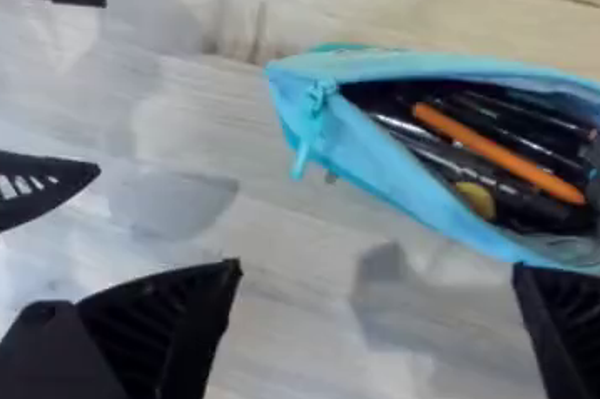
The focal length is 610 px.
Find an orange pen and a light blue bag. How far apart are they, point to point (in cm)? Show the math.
Orange pen: pixel (500, 154), depth ≈ 36.1 cm
Light blue bag: pixel (380, 162), depth ≈ 33.8 cm
Gap across the image ≈ 7.2 cm
Depth gap = 36.1 - 33.8 = 2.3 cm
Straight-line distance = √(gap across the image² + depth gap²) = √(7.2² + 2.3²) = 7.6 cm
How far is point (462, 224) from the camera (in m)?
0.316
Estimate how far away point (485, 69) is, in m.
0.309
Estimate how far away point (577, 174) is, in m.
0.354
